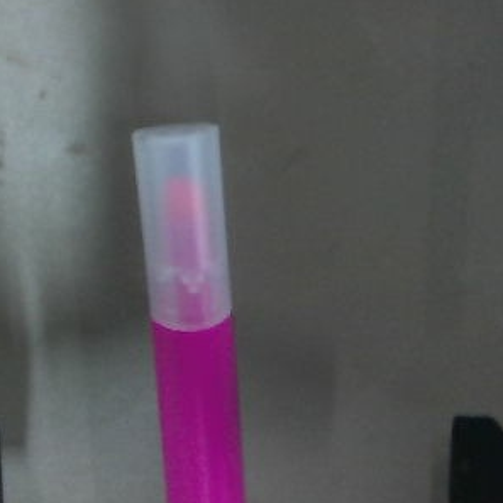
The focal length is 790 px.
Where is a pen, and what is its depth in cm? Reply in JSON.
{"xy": [180, 183], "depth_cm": 14.2}
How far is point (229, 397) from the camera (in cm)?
15.2
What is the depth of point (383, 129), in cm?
15.0
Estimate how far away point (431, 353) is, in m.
0.158
